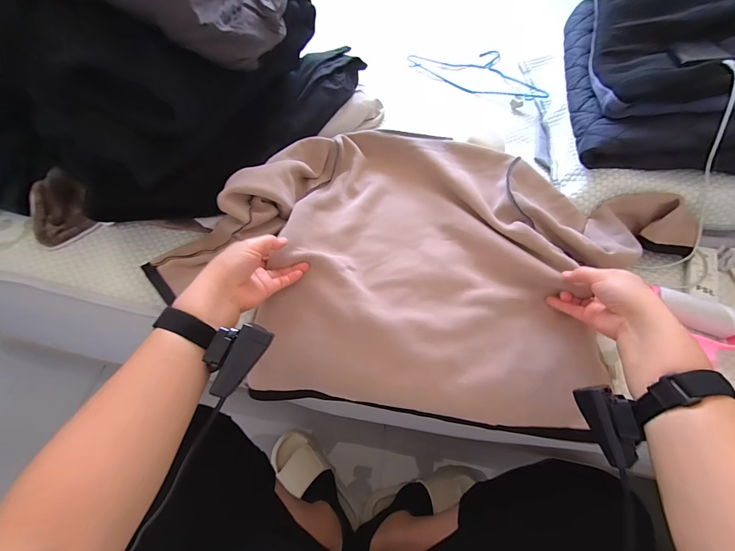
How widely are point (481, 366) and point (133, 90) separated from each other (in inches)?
21.81

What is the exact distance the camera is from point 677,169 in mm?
481

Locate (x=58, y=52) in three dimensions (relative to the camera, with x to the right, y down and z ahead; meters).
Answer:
(-0.349, -0.253, 0.349)

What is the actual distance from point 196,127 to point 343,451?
1.361 m

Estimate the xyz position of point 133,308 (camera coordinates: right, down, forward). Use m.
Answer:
(-0.339, 0.048, 0.447)

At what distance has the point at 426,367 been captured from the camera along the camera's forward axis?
1.342 ft

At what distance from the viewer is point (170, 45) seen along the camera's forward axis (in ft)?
1.285

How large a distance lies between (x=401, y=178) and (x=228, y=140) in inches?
11.90

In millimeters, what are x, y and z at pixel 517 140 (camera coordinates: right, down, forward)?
(340, -307, 700)

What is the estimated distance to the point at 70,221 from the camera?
1.613 ft

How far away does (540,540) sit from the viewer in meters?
0.485

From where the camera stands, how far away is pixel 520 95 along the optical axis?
748 millimetres

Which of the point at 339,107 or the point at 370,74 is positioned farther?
the point at 370,74

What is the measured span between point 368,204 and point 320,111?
0.783 feet

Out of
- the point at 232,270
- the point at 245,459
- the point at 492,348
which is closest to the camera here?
the point at 232,270

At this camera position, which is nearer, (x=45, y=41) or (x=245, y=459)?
(x=45, y=41)

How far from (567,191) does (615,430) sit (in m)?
0.407

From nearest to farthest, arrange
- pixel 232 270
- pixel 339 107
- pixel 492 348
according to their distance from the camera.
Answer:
pixel 232 270 < pixel 492 348 < pixel 339 107

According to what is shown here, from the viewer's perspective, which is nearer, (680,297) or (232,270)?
(232,270)

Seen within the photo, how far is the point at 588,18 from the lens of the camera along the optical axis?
68.8cm

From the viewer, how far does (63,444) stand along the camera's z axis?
0.715 feet

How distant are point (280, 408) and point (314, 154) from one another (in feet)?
2.432

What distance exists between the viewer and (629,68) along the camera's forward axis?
1.705ft
